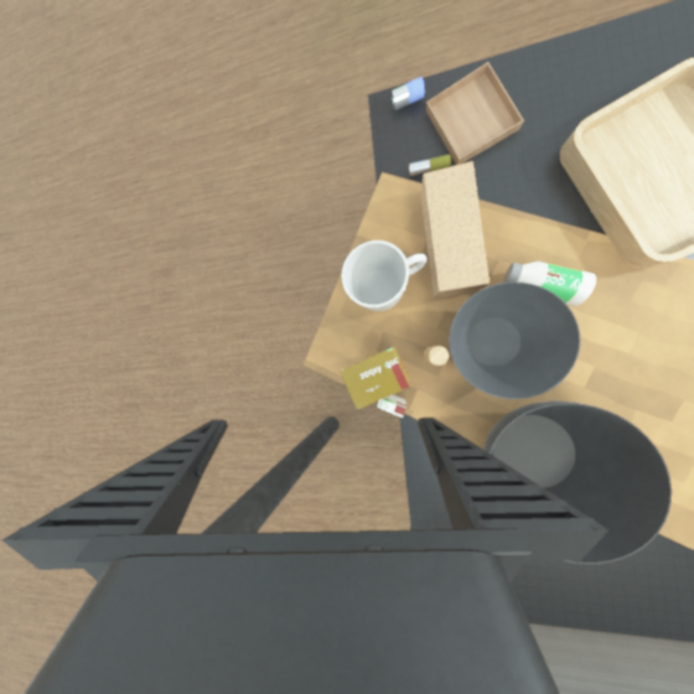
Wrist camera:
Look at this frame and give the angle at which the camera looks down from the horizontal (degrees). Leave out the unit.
78
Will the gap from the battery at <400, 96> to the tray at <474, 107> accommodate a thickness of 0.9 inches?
No.
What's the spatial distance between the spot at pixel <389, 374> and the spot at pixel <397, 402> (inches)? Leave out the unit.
4.8
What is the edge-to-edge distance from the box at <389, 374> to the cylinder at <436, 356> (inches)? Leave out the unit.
1.5
